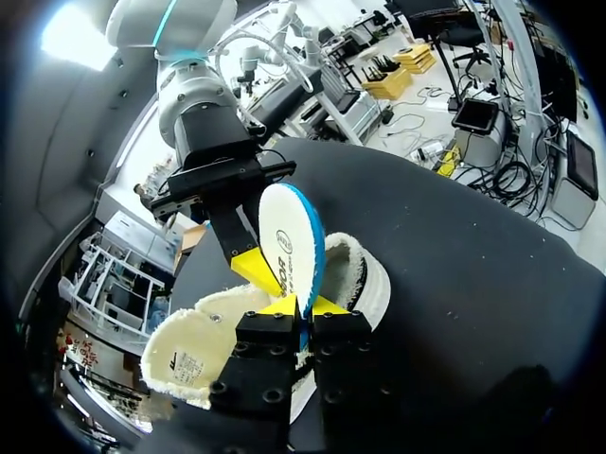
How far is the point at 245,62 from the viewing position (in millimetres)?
924

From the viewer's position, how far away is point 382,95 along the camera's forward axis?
1.683 m

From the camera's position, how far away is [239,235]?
0.131 meters

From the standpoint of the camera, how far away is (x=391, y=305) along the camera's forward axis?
13.8cm

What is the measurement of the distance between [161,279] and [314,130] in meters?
3.479

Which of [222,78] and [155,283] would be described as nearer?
[222,78]

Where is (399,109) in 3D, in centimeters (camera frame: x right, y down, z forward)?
(88.3, -106.0, 151.1)

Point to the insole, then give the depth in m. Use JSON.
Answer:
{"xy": [288, 236], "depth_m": 0.099}

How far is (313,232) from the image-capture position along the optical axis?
0.271 feet

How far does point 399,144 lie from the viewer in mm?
1306

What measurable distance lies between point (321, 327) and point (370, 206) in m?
0.156

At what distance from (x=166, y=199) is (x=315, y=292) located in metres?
0.123

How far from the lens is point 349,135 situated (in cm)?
143.8

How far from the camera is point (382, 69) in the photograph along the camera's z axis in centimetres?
160.5

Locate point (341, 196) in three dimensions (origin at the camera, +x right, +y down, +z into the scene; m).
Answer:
(0.045, -0.032, 0.246)

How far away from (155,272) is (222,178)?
3.916 meters

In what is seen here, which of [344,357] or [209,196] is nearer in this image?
[344,357]

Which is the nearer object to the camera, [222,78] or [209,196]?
[209,196]
